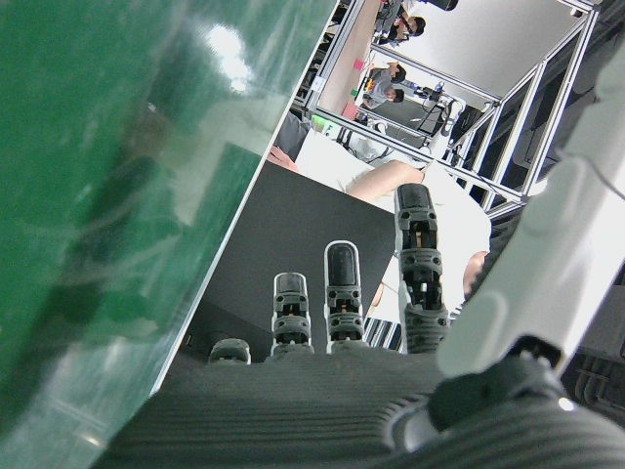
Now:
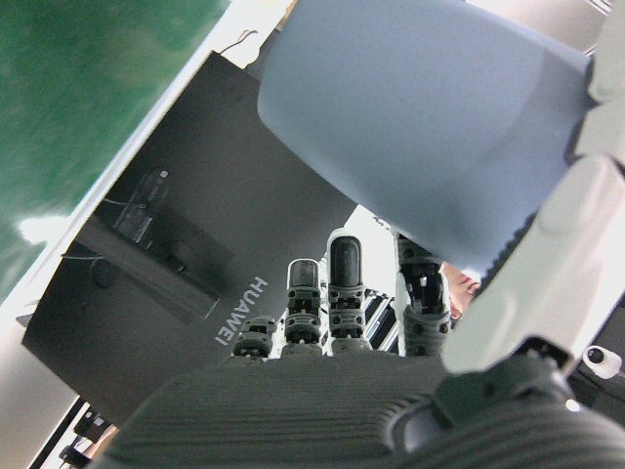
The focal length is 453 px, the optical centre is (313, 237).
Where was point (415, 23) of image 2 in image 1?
hidden
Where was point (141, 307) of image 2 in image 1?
hidden
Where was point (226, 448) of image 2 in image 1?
on the gripper
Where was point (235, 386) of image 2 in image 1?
on the gripper
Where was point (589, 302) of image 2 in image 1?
on the gripper
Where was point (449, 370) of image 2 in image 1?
on the gripper
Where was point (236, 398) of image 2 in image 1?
on the gripper
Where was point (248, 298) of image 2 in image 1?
hidden
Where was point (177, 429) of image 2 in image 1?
on the gripper
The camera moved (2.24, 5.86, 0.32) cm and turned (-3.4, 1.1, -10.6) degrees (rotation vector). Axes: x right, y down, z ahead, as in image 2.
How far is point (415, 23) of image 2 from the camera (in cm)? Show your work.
In image 1: hidden, so can't triangulate
Depth ~ 11.3 cm
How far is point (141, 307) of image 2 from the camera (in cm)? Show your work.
In image 1: hidden, so can't triangulate
Depth ~ 63.3 cm
